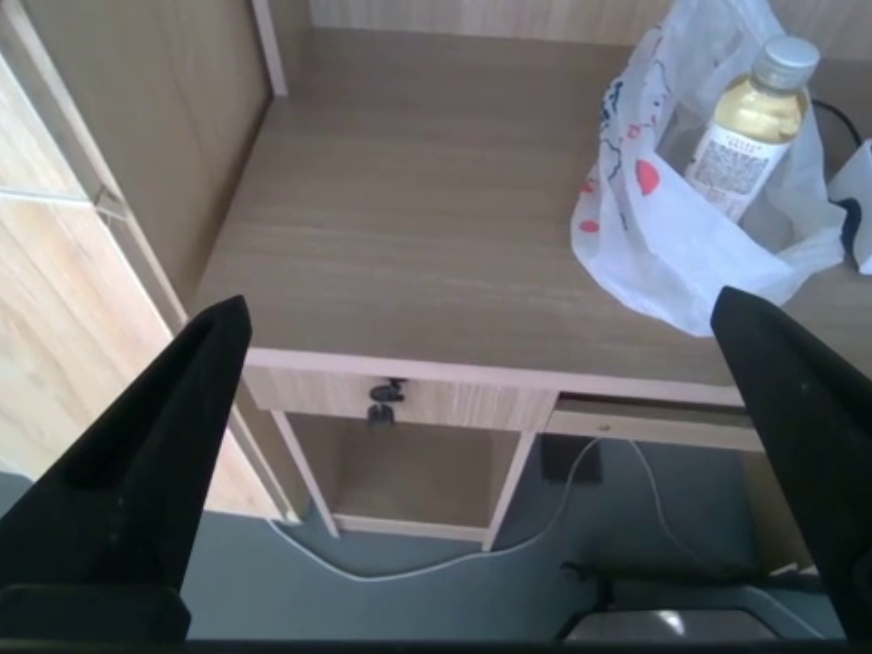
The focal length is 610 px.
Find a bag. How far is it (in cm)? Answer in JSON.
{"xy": [663, 251], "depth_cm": 45.0}
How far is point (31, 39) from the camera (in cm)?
32.7
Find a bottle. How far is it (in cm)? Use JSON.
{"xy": [760, 109], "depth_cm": 42.2}
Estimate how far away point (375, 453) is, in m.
1.031
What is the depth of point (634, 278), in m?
0.458
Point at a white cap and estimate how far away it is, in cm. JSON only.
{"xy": [783, 64], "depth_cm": 39.9}
